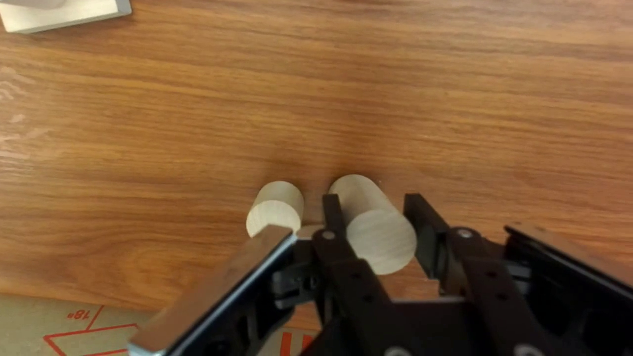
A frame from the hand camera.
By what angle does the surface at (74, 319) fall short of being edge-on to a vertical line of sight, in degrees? Approx. 25°
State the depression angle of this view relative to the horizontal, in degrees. Approx. 72°
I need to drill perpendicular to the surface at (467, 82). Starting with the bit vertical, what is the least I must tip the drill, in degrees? Approx. 0°
